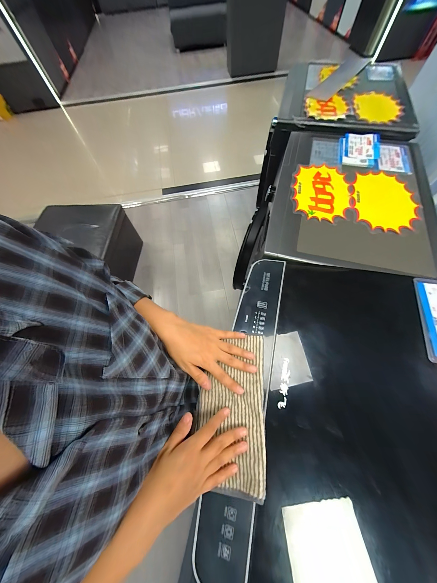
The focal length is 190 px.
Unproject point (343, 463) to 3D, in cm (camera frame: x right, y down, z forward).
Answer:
(18.7, 25.7, 28.3)

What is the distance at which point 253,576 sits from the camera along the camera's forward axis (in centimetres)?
23.9

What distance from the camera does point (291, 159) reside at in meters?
0.660

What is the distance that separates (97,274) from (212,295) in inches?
52.72

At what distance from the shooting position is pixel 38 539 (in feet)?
0.424

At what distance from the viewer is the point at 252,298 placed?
0.407 meters

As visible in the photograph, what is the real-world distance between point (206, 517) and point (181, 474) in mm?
91

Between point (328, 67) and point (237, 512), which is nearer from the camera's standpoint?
point (237, 512)

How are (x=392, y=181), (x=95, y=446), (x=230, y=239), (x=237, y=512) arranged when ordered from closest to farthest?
(x=95, y=446) → (x=237, y=512) → (x=392, y=181) → (x=230, y=239)

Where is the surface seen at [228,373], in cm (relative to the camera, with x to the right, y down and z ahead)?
(1.7, 14.6, 33.8)

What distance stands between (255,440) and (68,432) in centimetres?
25.8

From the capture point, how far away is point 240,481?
27.3 centimetres

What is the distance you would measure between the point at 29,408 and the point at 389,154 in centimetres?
105.7

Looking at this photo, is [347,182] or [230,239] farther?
[230,239]

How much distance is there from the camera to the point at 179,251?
1756mm

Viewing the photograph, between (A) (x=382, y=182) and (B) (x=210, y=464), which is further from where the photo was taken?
(A) (x=382, y=182)

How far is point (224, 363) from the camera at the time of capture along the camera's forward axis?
0.340 meters

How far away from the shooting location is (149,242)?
6.054 feet

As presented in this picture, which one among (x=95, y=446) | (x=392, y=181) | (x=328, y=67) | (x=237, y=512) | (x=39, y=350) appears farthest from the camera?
(x=328, y=67)

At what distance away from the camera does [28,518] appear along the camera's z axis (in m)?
0.113

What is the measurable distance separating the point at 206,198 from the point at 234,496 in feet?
7.348

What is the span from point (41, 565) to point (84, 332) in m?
0.158

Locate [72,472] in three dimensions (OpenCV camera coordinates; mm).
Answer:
(-117, 144, 150)
